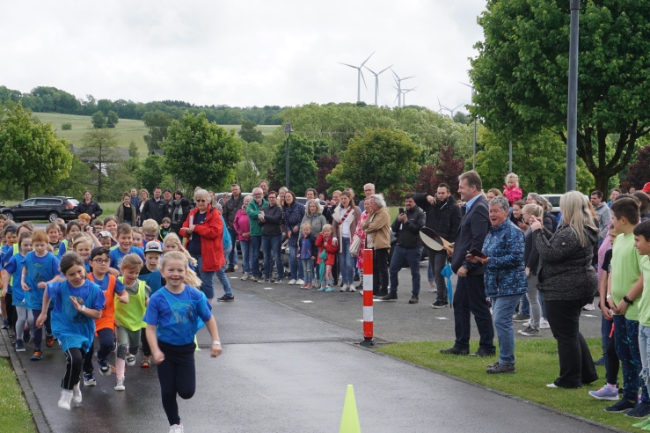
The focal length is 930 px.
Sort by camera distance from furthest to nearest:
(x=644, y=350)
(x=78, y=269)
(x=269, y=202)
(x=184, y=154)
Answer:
(x=184, y=154) → (x=269, y=202) → (x=78, y=269) → (x=644, y=350)

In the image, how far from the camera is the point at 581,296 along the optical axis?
9540 millimetres

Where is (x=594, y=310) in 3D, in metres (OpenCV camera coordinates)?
(4.65, 1.62, 15.96)

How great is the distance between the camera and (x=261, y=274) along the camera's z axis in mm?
22059

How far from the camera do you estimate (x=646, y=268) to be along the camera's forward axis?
795 centimetres

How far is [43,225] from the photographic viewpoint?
5361 cm

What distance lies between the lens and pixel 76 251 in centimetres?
1103

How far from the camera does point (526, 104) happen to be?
3791 cm

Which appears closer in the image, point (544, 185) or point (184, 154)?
point (184, 154)

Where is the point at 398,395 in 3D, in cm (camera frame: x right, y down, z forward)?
(76, 183, 946)

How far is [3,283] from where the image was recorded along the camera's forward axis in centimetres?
1270

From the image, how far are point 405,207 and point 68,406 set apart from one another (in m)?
9.93

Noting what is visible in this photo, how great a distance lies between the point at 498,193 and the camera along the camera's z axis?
13846 mm

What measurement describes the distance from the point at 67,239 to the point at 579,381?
764cm

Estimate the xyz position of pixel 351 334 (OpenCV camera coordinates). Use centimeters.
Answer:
(39, 175, 1376)

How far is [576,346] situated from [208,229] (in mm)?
8155

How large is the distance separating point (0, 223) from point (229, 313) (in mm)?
4800

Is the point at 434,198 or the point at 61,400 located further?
the point at 434,198

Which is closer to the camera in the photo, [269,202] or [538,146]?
[269,202]

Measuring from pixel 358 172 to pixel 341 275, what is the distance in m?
55.4

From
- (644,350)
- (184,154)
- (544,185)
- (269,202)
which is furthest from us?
(544,185)

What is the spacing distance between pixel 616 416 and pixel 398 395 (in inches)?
86.4

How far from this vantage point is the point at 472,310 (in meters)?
11.6
